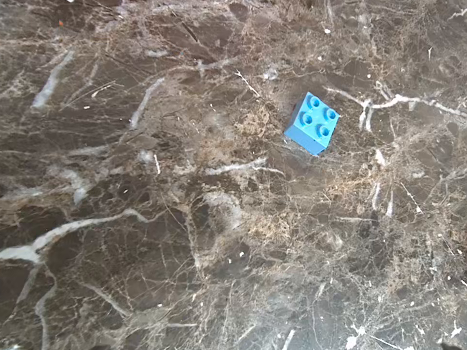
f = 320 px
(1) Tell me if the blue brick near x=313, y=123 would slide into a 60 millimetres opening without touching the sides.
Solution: Yes.
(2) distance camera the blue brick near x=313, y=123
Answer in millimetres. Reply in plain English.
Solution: 251 millimetres.
